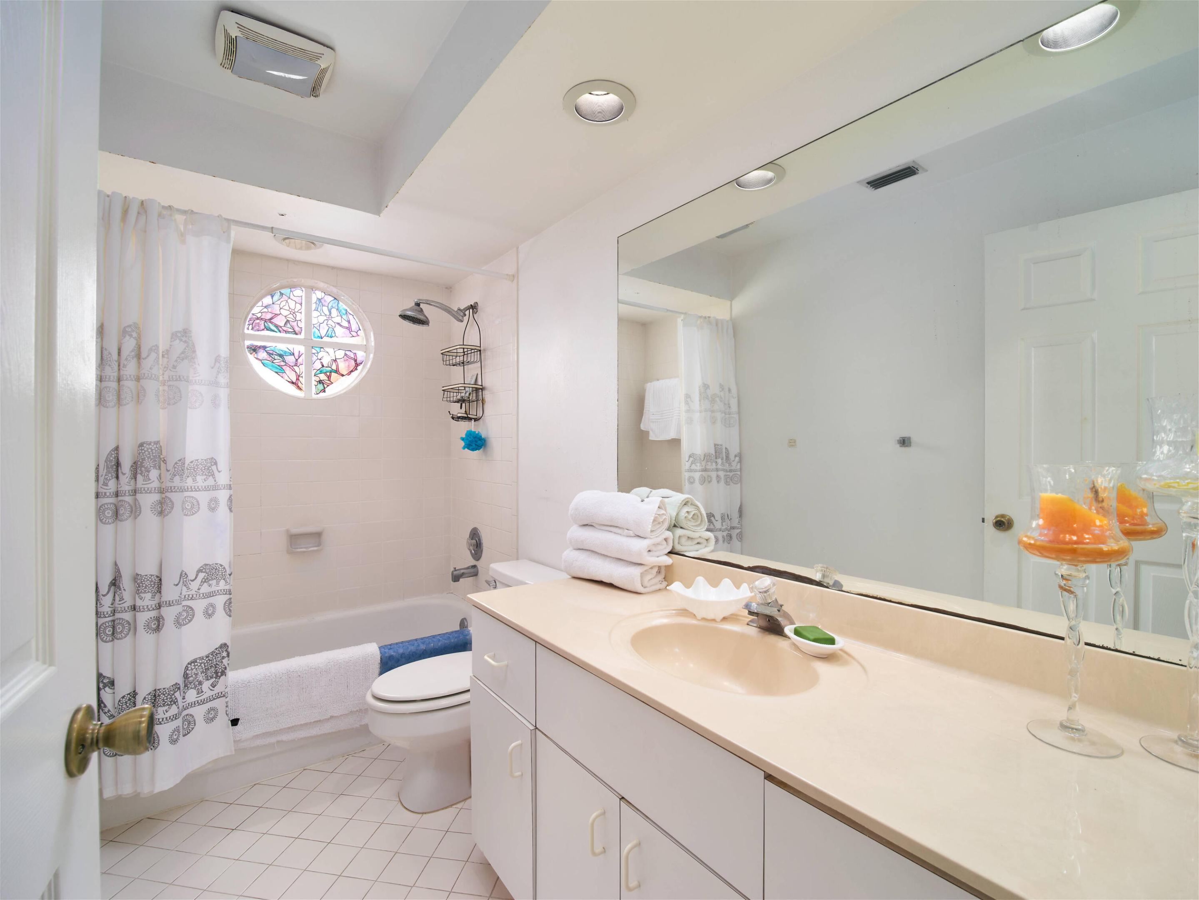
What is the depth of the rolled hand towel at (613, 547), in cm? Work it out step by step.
Opposite edges: (567, 540), (672, 547)
True span ≈ 36.0 cm
Apparent span = sqrt((672 - 567)^2 + (547 - 540)^2) = 105 px
Focal length ≈ 480 px
Distance from the camera = focal length * true span / apparent span = 480 * 36.0 / 105 = 164.6 cm
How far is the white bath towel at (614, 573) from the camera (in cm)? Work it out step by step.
Opposite edges: (562, 560), (666, 583)
True span ≈ 38.8 cm
Apparent span = sqrt((666 - 562)^2 + (583 - 560)^2) = 107 px
Distance from the camera = focal length * true span / apparent span = 480 * 38.8 / 107 = 174.1 cm
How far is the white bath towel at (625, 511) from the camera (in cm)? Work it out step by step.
Opposite edges: (570, 504), (669, 521)
True span ≈ 36.3 cm
Apparent span = sqrt((669 - 570)^2 + (521 - 504)^2) = 100 px
Distance from the camera = focal length * true span / apparent span = 480 * 36.3 / 100 = 174.2 cm
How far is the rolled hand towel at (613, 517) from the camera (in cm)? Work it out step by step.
Opposite edges: (570, 505), (668, 521)
True span ≈ 36.3 cm
Apparent span = sqrt((668 - 570)^2 + (521 - 505)^2) = 99 px
Distance from the camera = focal length * true span / apparent span = 480 * 36.3 / 99 = 176.0 cm
